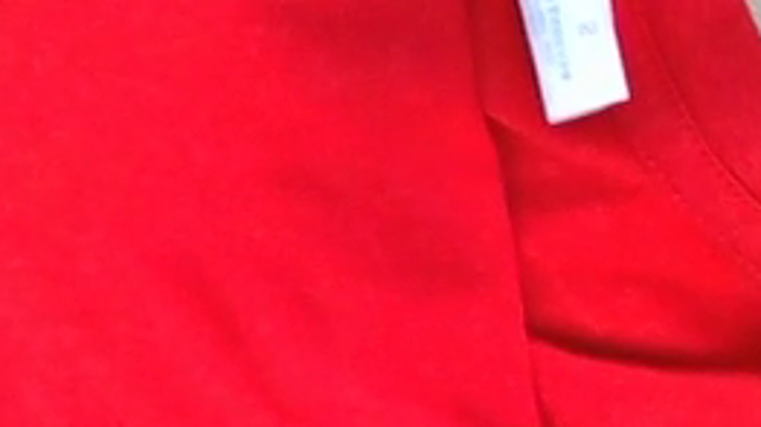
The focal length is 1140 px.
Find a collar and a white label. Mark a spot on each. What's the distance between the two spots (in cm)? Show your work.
Collar: at (707, 196), depth ≈ 20.2 cm
White label: at (576, 36), depth ≈ 19.4 cm
Difference across the image ≈ 3.7 cm
Depth difference = 20.2 - 19.4 = 0.8 cm
Straight-line distance = sqrt(difference across the image^2 + depth difference^2) = sqrt(3.7^2 + 0.8^2) = 3.8 cm
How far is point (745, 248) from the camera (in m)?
0.204
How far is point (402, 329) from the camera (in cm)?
23.3
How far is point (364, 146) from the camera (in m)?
0.217
